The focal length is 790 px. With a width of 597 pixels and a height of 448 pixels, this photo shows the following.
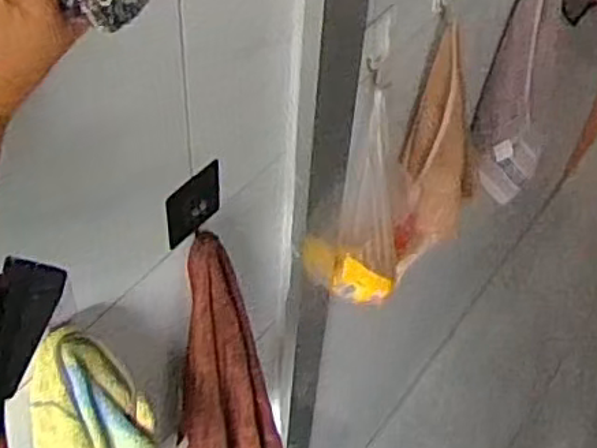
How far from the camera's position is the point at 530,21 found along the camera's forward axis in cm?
120.6

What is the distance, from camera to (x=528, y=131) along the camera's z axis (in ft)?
4.418

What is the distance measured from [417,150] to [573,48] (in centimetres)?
136.4

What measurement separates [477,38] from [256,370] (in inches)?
25.53

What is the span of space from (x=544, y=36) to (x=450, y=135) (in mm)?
317

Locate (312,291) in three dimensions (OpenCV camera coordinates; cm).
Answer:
(1.8, 8.9, 103.9)

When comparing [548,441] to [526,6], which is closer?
[526,6]

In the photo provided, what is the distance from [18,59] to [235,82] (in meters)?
0.341

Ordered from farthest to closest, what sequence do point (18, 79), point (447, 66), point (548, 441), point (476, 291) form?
point (476, 291) → point (548, 441) → point (447, 66) → point (18, 79)

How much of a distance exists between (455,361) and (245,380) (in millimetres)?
1652

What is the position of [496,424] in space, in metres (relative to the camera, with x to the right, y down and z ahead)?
(0.612, 0.620, 2.463)

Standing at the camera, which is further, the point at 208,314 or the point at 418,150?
the point at 418,150

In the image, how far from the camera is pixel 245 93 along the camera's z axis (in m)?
0.703

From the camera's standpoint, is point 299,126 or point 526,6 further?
point 526,6

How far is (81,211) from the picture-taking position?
0.573m

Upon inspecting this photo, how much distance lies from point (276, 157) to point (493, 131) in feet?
2.089

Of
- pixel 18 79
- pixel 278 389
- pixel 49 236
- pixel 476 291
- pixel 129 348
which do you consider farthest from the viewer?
pixel 476 291

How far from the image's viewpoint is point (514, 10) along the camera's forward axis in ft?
3.923

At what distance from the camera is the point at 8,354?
394 millimetres

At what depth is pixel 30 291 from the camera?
1.318 ft

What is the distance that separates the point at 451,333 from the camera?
2377mm

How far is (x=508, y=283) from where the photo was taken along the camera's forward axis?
2.642m

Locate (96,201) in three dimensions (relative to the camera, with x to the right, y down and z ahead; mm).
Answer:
(-151, -17, 583)
